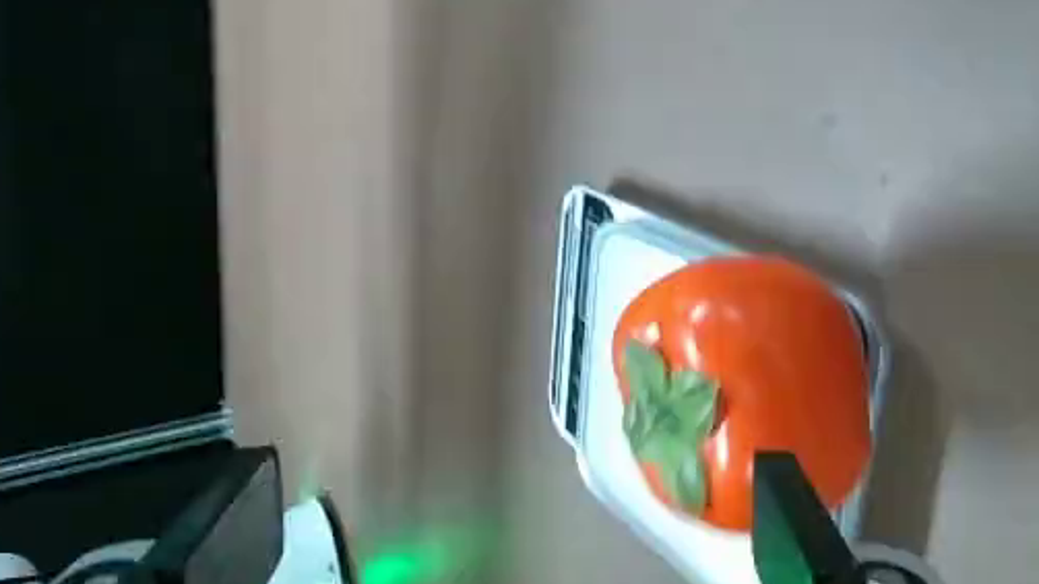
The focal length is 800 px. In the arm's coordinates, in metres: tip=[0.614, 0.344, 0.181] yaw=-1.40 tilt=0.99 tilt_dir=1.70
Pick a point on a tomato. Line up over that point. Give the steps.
Tomato: pixel (740, 347)
Spot straight below the gripper: (1015, 317)
Error right in the image ≈ -0.029 m
Error up in the image ≈ 0.000 m
Image right, in the arm's axes = (cos(yaw), sin(yaw)) = (cos(-1.40), sin(-1.40)) = (0.170, -0.985)
Image up, in the arm's axes = (-sin(yaw), cos(yaw)) = (0.985, 0.170)
Move = error right × image right + error up × image up = -0.029 × (0.170, -0.985) + 0.000 × (0.985, 0.170) = (-0.005, 0.029) m
New position = tip + move = (0.614, 0.344) + (-0.005, 0.029) = (0.609, 0.373) m
Distance to move = √((-0.005)² + 0.029²) = 0.029 m
Lined up already (within 0.02 m)? 0.029 ≥ 0.02, so no
